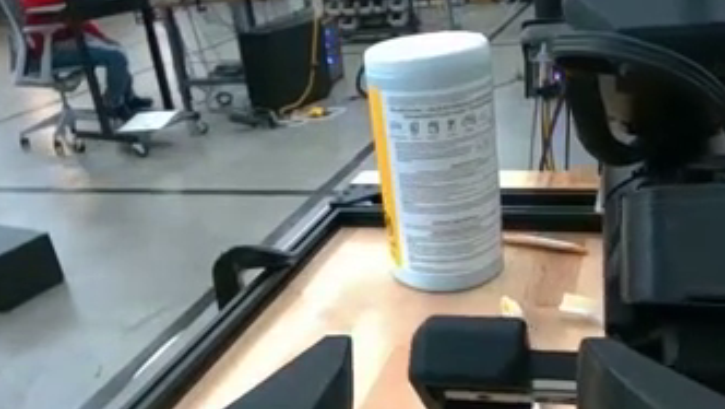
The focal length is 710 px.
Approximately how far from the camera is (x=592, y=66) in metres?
0.229

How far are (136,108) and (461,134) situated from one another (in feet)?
13.307

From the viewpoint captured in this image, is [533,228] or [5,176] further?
[5,176]

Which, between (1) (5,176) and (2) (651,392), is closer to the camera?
(2) (651,392)

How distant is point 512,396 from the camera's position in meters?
0.242

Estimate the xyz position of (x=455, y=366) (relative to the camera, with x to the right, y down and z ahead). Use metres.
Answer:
(0.032, 0.055, 0.236)

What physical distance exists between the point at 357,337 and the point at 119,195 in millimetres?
3158

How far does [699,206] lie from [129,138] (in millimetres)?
4111

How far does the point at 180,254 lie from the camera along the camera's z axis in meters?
2.756

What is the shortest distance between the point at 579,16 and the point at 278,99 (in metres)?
3.966

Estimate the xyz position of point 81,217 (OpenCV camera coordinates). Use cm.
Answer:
(-126.8, 6.3, 327.4)

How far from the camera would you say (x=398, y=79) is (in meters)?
0.557

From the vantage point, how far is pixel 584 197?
0.724 m

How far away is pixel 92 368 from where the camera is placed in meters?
2.111

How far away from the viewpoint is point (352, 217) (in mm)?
779

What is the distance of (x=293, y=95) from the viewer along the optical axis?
13.624ft

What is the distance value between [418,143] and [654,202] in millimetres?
367

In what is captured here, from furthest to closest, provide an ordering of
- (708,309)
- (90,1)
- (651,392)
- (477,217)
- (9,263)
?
(90,1), (9,263), (477,217), (708,309), (651,392)

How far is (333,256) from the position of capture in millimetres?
705

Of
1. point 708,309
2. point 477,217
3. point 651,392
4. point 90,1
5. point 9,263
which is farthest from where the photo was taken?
point 90,1

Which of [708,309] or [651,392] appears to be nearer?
[651,392]

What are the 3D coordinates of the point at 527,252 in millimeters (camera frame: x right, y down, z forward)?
(155, 45, 653)

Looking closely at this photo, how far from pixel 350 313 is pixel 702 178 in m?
0.392
